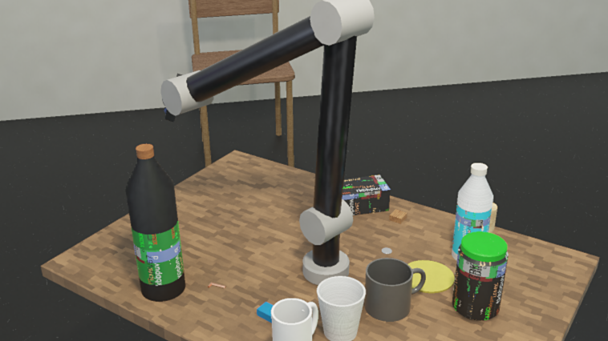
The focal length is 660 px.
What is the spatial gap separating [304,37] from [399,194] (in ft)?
6.017

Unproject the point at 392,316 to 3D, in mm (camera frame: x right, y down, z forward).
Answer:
(162, 267, 1219)

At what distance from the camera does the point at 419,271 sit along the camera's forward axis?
1.248m

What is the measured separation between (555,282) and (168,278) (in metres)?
0.757

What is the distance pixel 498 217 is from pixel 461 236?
1.412 metres

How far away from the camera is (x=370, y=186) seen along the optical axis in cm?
155.4

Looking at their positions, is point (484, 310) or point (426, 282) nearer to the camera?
point (484, 310)

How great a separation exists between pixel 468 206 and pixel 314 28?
49.3cm

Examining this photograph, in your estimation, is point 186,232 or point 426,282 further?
point 186,232

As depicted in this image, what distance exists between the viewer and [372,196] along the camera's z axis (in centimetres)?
154.1

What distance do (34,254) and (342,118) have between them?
1765 millimetres

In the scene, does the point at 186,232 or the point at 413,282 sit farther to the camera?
the point at 186,232

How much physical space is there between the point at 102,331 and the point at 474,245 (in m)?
1.371

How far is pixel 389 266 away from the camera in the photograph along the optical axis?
126.8 centimetres

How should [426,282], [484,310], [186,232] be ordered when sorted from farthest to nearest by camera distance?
1. [186,232]
2. [426,282]
3. [484,310]

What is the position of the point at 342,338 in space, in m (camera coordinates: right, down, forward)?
(0.068, 0.294, 1.167)

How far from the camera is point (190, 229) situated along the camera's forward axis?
1.507m

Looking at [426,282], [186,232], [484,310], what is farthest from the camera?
[186,232]

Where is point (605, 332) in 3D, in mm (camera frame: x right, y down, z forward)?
(934, 504, 2089)

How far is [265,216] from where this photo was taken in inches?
61.18

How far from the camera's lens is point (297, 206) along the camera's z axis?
1595mm

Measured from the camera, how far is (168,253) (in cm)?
123.8

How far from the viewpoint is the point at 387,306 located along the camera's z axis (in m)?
1.208
